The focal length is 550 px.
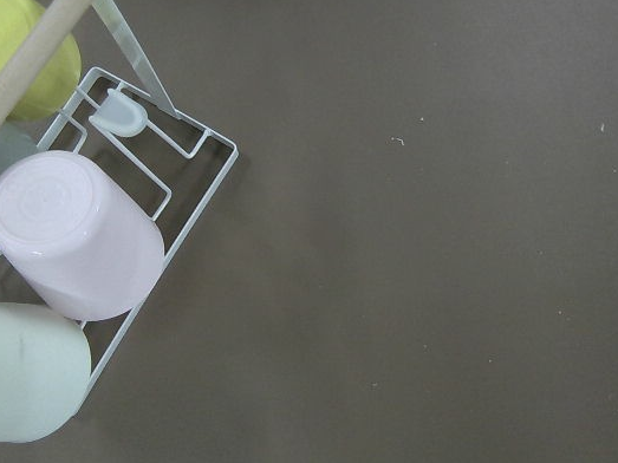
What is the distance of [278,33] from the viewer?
44.8 cm

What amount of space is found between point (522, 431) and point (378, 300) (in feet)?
0.45

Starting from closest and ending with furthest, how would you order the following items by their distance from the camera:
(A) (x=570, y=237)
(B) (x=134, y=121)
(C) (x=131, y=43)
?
(B) (x=134, y=121) < (C) (x=131, y=43) < (A) (x=570, y=237)

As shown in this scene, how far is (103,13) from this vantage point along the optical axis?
294 mm

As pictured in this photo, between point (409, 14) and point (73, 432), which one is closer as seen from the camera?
point (73, 432)

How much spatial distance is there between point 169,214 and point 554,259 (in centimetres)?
29.6

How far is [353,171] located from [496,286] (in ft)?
0.46

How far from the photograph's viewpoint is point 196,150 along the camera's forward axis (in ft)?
1.38

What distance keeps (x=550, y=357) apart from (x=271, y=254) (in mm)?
220

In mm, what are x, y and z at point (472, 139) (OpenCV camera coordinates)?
(130, -73, 436)

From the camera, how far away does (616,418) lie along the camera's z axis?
401mm

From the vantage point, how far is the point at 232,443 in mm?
392

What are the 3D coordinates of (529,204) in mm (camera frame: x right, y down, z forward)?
(172, -21, 428)

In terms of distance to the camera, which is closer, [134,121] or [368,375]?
[134,121]

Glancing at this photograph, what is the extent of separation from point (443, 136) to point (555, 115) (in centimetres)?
9.4

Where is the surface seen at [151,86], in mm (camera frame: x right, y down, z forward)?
(-110, -101, 382)

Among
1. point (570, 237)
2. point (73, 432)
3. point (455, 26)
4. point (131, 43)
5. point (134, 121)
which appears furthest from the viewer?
point (455, 26)

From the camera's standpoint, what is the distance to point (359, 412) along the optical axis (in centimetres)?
39.7

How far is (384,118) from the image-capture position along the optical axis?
0.44m

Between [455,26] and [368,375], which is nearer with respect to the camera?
[368,375]

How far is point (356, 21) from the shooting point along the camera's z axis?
0.45 meters

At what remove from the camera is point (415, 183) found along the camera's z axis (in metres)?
0.43

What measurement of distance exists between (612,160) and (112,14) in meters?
0.38
